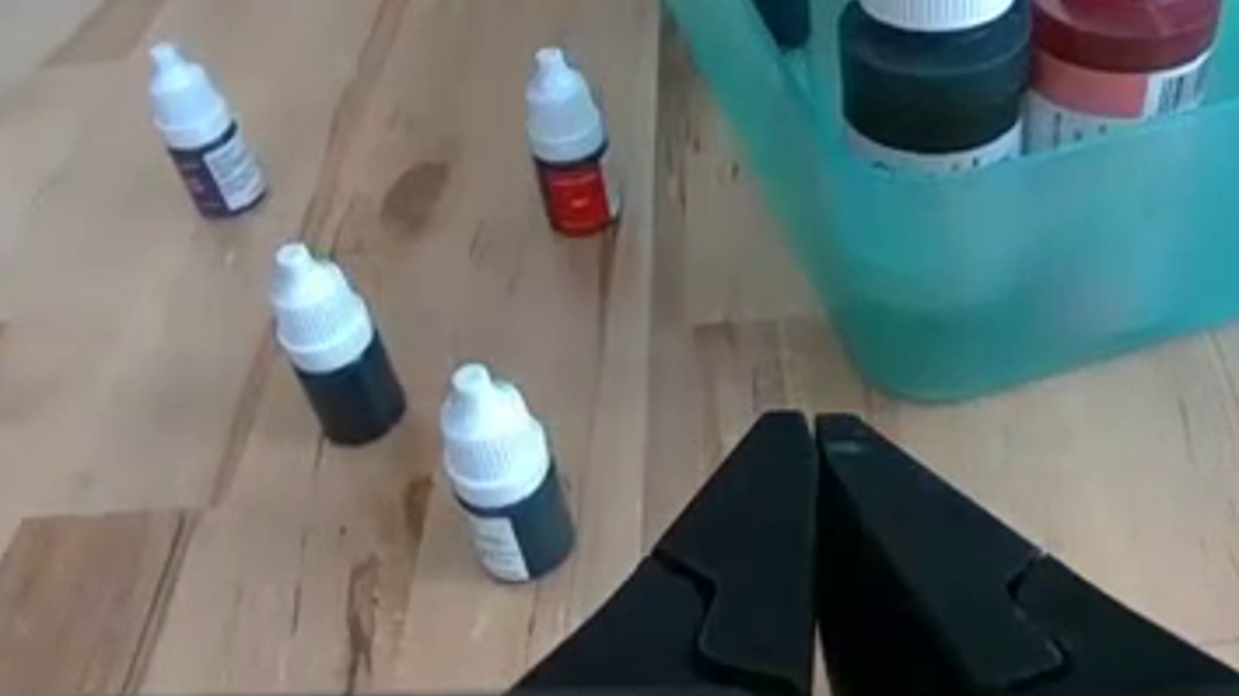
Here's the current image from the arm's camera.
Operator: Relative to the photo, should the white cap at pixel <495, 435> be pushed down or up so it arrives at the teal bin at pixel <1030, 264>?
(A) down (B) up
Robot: B
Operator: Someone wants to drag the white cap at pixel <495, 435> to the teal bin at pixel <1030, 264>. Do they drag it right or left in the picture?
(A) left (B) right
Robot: B
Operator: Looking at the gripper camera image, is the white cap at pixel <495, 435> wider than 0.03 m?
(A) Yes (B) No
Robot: B
